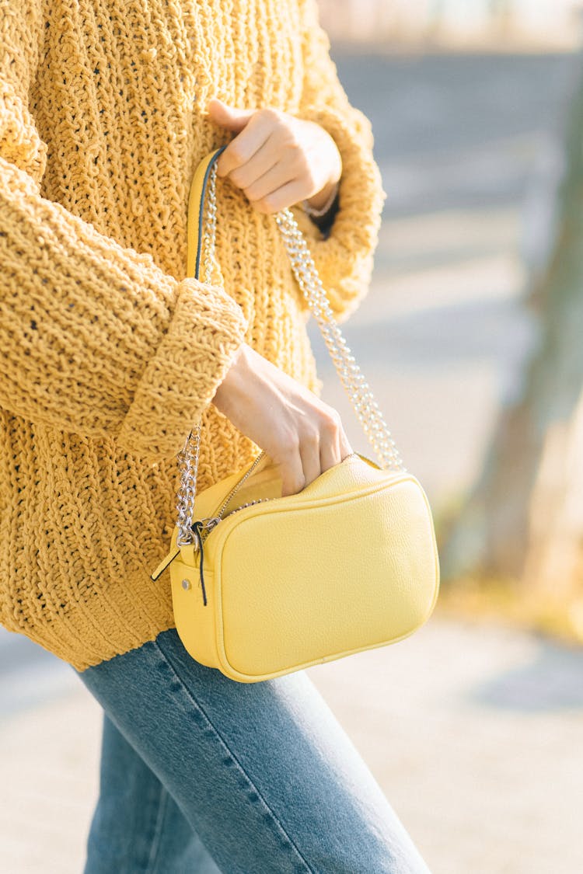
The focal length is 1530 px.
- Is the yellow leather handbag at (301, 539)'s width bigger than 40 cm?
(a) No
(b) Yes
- a
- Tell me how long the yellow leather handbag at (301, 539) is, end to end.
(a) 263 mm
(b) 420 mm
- b
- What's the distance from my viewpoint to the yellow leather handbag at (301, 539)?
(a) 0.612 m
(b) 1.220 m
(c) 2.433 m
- b
